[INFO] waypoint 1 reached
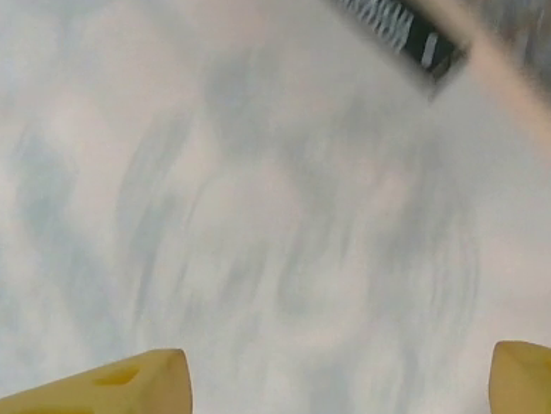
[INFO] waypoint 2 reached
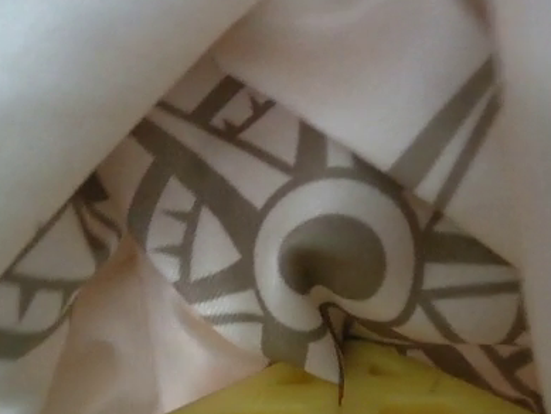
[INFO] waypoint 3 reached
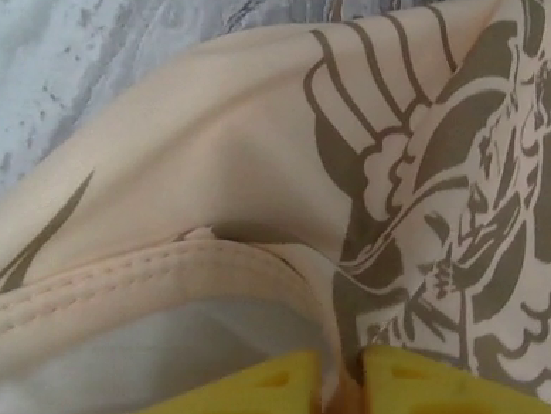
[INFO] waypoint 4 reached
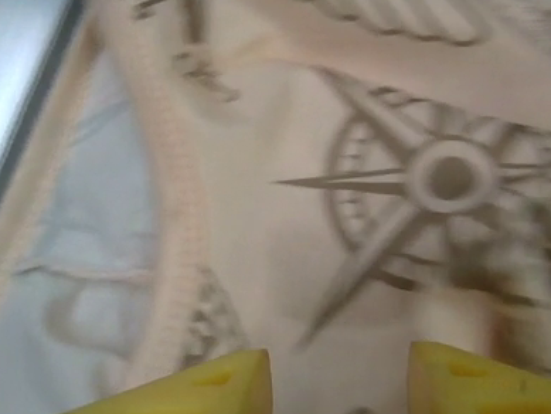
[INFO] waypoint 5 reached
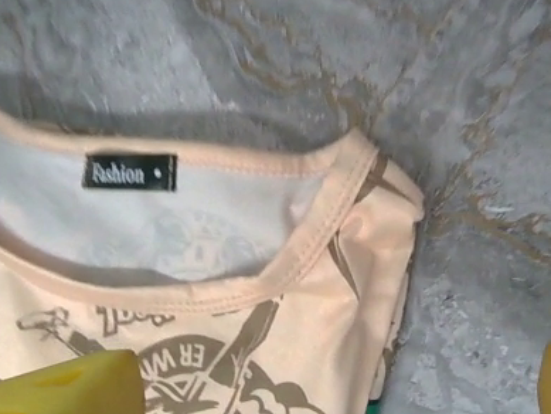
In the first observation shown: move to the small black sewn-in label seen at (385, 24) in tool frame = right 1.3cm, up 4.1cm, forward 8.5cm
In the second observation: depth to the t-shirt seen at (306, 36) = 6.2cm
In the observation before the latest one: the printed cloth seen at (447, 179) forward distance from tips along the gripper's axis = 7.3cm
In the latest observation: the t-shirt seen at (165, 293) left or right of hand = left
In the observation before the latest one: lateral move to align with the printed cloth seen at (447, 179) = right 3.2cm
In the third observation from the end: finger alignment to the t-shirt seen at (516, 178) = right 4.0cm, up 1.6cm
